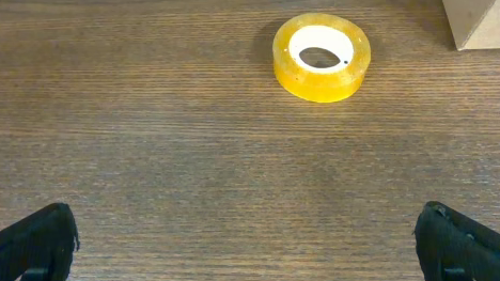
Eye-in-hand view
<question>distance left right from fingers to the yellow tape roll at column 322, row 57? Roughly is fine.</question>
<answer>right by 5 centimetres</answer>
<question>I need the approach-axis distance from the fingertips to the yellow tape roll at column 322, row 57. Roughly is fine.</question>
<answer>~14 centimetres</answer>
